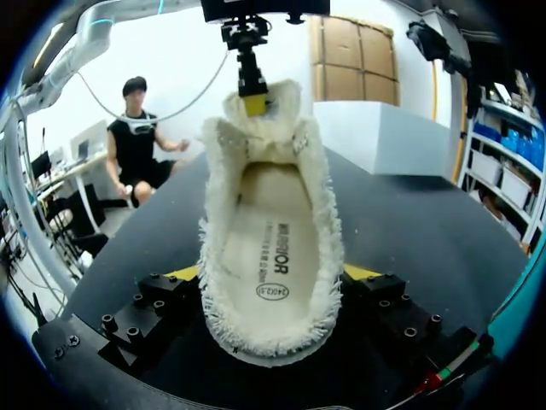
I wonder if the surface at (351, 177) is further away from the camera than the surface at (403, 102). Write 1 for yes and 0 for no. 0
Which is closer to where the photo was taken from, the surface at (223, 241) or the surface at (168, 289)? the surface at (168, 289)
camera to the surface at (340, 163) distance pls approx. 36.7 centimeters
Is the surface at (228, 326) out past 11 centimeters from the camera? Write 1 for yes and 0 for no. 0
At what distance from the camera does the surface at (333, 296) appear? approx. 7.1 centimeters
Work out how far the surface at (333, 296) is from the surface at (228, 326). approx. 4.8 centimeters
